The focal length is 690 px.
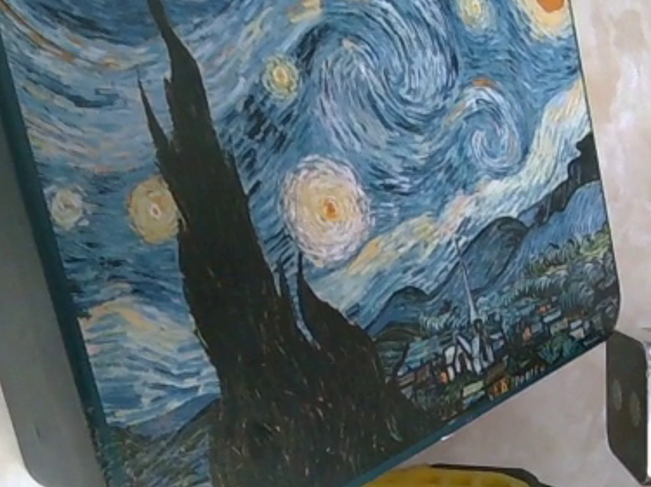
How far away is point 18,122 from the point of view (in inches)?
4.30

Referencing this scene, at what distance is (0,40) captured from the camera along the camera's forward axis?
0.109 meters

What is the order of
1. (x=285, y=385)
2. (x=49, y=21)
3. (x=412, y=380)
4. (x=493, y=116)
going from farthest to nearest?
(x=493, y=116)
(x=412, y=380)
(x=285, y=385)
(x=49, y=21)

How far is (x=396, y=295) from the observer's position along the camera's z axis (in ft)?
0.519

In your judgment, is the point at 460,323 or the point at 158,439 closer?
the point at 158,439

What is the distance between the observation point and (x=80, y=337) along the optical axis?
112 mm

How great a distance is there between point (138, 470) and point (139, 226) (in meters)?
0.043

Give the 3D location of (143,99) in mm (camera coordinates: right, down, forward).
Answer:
(-33, -26, 123)

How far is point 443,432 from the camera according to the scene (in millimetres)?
163

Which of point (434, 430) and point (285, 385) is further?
point (434, 430)

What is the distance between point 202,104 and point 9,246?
0.045 m

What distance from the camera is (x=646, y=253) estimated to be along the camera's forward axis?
1.273ft

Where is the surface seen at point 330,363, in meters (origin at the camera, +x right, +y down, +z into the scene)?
(0.001, 0.026, 0.144)

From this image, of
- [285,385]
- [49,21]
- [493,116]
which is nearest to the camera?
[49,21]

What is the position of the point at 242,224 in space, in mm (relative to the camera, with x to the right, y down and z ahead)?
(-16, -4, 134)

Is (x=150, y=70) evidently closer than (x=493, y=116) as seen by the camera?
Yes

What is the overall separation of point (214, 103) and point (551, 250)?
0.363ft

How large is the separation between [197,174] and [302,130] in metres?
0.028

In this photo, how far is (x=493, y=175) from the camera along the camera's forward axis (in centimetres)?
18.3

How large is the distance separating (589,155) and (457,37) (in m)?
0.063

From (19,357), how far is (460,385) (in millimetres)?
103

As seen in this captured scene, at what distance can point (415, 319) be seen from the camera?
0.161 m

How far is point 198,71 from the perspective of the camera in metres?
0.131
